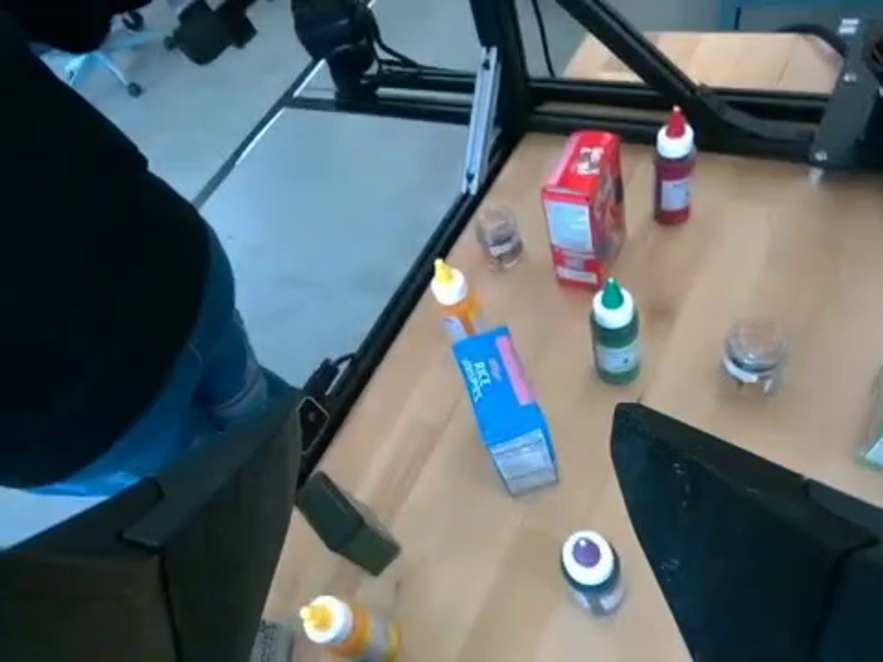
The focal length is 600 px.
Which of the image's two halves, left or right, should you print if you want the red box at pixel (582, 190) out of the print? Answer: left
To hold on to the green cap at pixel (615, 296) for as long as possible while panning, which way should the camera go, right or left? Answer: right
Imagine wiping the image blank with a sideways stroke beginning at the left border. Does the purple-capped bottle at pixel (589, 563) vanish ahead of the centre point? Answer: no
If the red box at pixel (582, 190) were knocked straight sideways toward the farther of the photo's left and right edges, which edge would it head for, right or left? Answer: left
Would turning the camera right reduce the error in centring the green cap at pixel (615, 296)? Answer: yes
